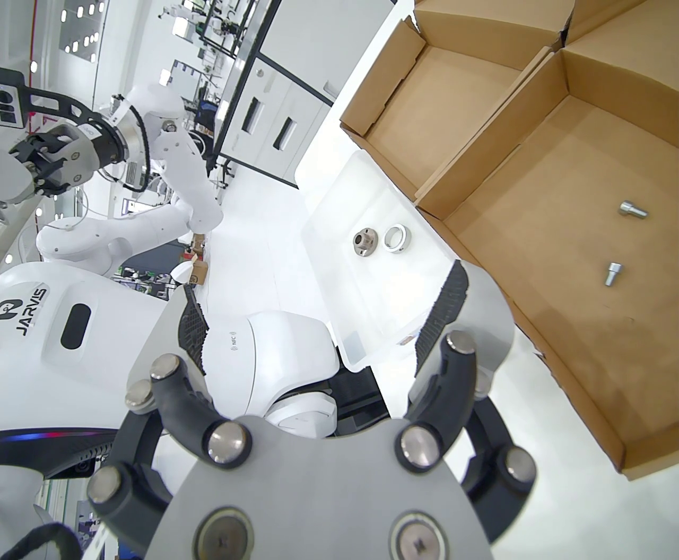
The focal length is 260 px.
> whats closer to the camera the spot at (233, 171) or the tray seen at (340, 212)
the tray seen at (340, 212)
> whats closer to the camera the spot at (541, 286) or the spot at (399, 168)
the spot at (541, 286)
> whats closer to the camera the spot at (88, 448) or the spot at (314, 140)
the spot at (88, 448)
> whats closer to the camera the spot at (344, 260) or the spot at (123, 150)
the spot at (123, 150)
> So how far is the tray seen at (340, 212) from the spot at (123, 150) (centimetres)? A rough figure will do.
35 centimetres
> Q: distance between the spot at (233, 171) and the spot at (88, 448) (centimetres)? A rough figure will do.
423 centimetres
